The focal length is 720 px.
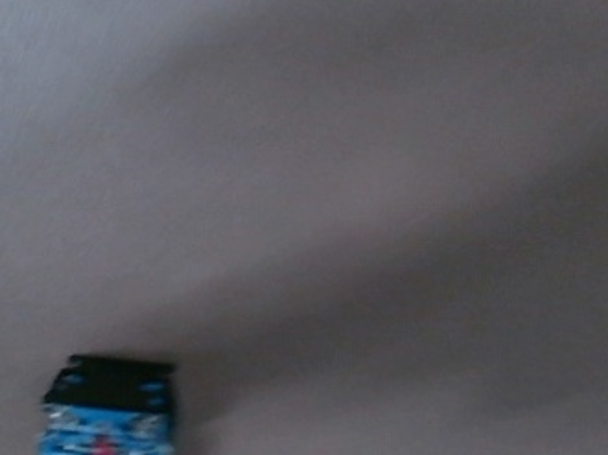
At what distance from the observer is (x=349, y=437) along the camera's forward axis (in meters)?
0.214

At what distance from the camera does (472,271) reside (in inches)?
7.87

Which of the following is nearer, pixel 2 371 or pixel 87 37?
pixel 87 37

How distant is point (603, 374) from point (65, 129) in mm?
164

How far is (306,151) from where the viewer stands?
189 mm

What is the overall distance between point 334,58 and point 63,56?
6.8cm

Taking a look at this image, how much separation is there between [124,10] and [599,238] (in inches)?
5.36

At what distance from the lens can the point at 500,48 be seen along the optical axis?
183 mm

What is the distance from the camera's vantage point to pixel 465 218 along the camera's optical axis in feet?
0.641

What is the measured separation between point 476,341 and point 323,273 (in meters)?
0.048

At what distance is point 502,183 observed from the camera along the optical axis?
193 millimetres

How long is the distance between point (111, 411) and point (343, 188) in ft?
0.279

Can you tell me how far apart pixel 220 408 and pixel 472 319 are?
0.253 ft

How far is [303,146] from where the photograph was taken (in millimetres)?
188

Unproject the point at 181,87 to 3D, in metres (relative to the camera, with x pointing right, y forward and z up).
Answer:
(-0.032, 0.182, 0.036)

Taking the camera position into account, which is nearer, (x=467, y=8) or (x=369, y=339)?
(x=467, y=8)

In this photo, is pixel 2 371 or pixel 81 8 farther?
pixel 2 371

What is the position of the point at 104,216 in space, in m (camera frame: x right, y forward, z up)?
(-0.055, 0.191, 0.003)

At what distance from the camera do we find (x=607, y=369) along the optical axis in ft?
0.688

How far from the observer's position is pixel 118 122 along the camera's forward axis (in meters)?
0.184

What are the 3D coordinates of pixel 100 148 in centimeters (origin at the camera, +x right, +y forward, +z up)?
(-5.4, 18.6, 2.1)
